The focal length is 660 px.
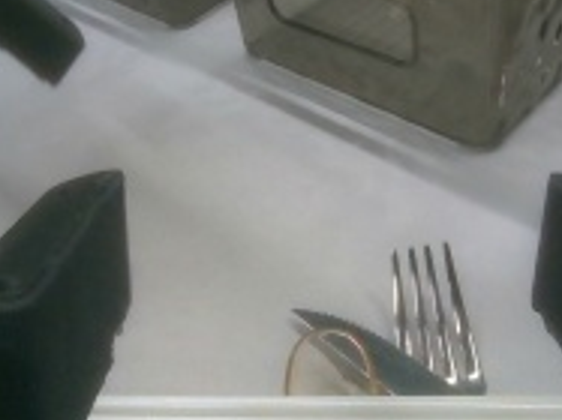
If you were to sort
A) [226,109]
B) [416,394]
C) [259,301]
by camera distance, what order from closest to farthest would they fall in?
[416,394], [259,301], [226,109]

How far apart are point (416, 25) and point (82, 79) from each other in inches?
7.69

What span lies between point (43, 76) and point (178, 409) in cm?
12.8

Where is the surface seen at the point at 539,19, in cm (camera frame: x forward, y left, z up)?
(24.2, -9.7, 7.2)

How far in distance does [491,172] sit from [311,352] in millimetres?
105

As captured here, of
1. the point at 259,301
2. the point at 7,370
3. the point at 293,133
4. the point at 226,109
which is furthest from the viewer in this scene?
the point at 226,109

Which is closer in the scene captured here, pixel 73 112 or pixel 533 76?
pixel 533 76

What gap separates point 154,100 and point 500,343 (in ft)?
0.677

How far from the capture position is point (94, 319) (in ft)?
0.287

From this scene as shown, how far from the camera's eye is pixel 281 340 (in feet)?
0.724

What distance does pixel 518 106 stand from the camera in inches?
10.39

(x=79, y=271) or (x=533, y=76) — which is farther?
(x=533, y=76)

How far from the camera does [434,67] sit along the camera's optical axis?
0.253 m

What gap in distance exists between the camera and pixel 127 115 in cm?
32.6

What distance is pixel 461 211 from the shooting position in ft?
0.810

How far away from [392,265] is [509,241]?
0.043 m

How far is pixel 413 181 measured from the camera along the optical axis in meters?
0.263

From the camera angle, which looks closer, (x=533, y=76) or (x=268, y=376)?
(x=268, y=376)

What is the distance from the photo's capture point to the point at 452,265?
0.745 feet

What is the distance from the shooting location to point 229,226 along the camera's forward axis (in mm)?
261

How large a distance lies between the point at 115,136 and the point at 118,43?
0.090 m

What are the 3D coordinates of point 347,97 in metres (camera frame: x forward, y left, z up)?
(0.307, -0.031, 0.053)

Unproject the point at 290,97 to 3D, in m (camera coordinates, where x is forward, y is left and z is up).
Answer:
(0.314, -0.004, 0.055)
